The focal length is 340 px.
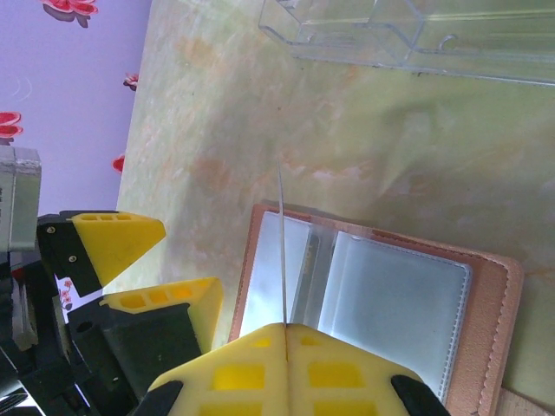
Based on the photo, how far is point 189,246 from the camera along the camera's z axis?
323mm

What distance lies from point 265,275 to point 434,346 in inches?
4.17

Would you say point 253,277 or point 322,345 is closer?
point 322,345

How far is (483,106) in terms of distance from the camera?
0.13 meters

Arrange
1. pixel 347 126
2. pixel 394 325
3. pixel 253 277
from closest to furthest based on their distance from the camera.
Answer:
1. pixel 394 325
2. pixel 347 126
3. pixel 253 277

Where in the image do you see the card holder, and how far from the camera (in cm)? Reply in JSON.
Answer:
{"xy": [395, 299], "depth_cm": 13.5}

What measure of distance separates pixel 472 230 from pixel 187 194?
0.28 m

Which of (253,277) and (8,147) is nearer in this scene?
(8,147)

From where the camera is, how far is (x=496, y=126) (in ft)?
0.40

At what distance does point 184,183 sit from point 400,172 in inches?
10.23

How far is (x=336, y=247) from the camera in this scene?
0.16 meters

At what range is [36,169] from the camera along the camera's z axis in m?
0.14

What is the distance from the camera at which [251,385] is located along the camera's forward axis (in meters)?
0.07

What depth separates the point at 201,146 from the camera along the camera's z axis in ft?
1.10

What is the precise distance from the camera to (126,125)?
69.5 centimetres

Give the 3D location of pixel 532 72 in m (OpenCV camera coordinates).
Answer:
(0.086, -0.046, 0.114)

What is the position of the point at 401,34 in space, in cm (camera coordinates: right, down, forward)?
(5.7, -8.2, 15.7)

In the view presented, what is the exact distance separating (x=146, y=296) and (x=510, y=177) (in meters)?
0.16
